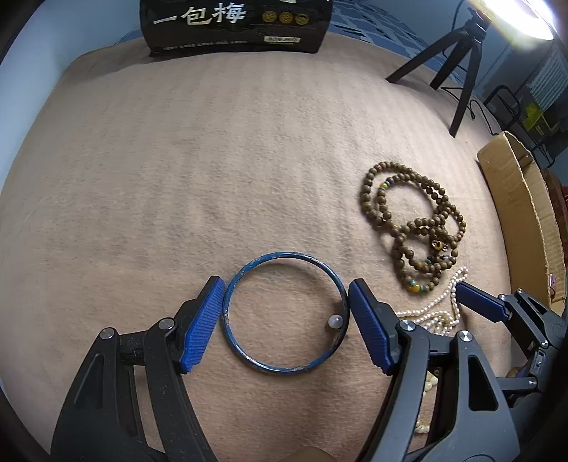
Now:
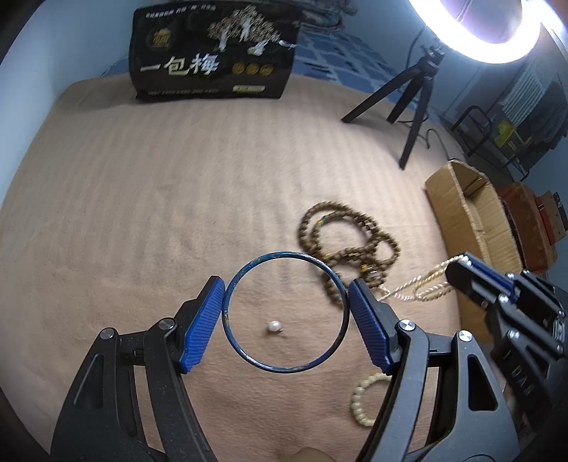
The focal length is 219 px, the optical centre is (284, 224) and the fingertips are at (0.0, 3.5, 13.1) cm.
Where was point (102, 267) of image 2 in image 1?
[99, 247]
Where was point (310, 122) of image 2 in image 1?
[354, 77]
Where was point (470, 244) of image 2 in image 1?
[530, 224]
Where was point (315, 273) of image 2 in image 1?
[383, 250]
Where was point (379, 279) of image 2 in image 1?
[449, 259]
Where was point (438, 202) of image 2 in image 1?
[494, 175]
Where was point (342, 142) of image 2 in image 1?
[392, 100]
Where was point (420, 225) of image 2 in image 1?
[478, 199]
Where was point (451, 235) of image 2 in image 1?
[508, 213]
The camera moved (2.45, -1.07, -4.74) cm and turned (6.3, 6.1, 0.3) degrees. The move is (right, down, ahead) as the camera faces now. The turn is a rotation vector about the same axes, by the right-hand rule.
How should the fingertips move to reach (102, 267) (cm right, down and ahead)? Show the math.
In image 1: (99, 247)
Lens distortion: too large to triangulate
Depth by eye ≈ 14.1 cm
Right of the camera ≈ -16.3 cm
Down from the camera ≈ 3.9 cm
From the fingertips = (right, down, depth) − fingertips = (-16.3, 3.9, 14.1) − (0.0, 3.5, 13.1) = (-16.3, 0.4, 1.0) cm
Is that point where the fingertips would close? no
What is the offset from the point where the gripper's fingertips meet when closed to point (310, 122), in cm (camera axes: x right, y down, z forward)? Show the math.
In image 1: (354, 77)
Lens distortion: too large to triangulate
Depth by eye ≈ 29.0 cm
Right of the camera ≈ 3.7 cm
Down from the camera ≈ -14.5 cm
From the fingertips = (right, down, depth) − fingertips = (3.7, -14.5, 29.0) − (0.0, 3.5, 13.1) = (3.7, -18.0, 15.9) cm
Is that point where the fingertips would close? no
